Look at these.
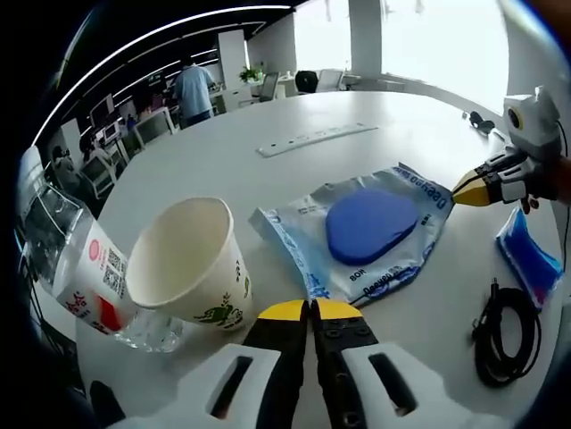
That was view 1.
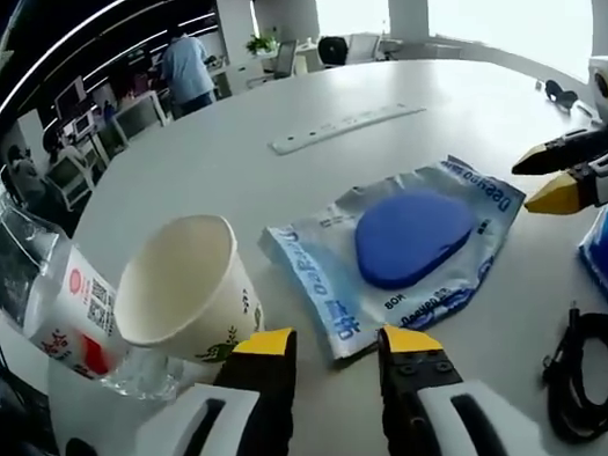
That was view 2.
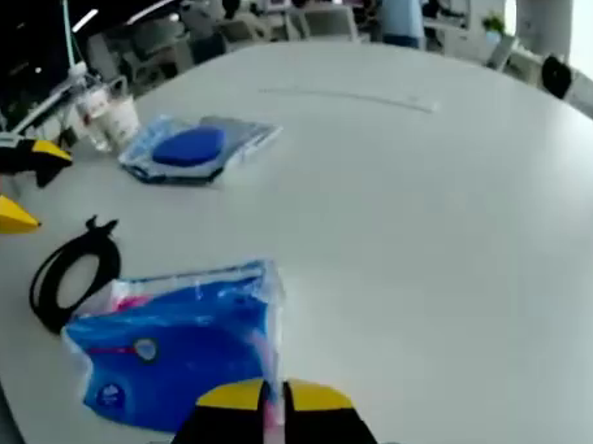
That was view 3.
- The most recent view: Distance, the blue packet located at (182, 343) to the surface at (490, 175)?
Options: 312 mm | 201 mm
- 312 mm
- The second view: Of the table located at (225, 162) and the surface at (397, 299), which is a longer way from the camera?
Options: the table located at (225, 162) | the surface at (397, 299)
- the table located at (225, 162)
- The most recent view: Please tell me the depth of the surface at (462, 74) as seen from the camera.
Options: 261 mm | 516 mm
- 516 mm
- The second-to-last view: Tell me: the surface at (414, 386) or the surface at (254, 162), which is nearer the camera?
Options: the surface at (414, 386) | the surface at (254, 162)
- the surface at (414, 386)
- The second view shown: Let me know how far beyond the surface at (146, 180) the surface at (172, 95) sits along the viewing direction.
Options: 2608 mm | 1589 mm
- 1589 mm
